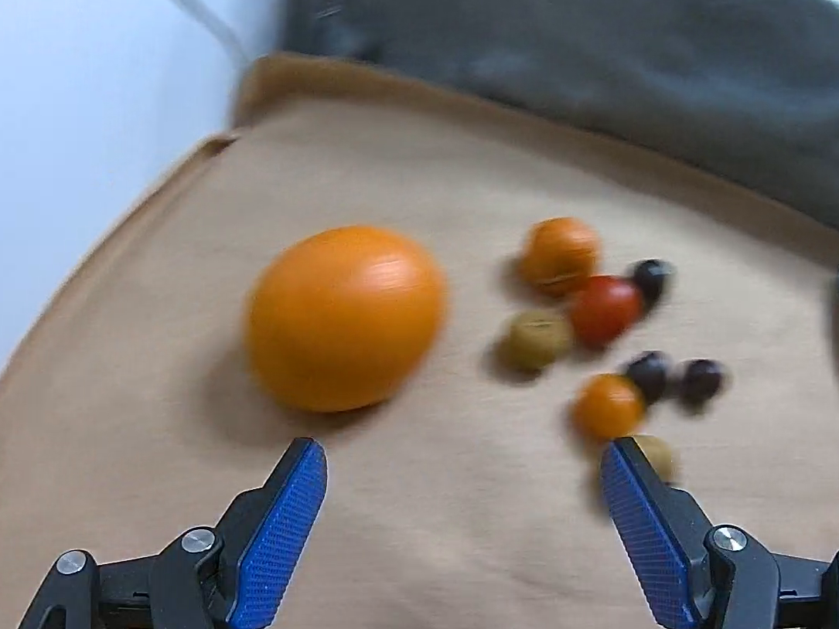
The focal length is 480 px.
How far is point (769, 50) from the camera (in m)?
0.22
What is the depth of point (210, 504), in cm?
14.2
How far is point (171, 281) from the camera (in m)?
0.20
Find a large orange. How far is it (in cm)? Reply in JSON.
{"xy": [346, 311], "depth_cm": 14.9}
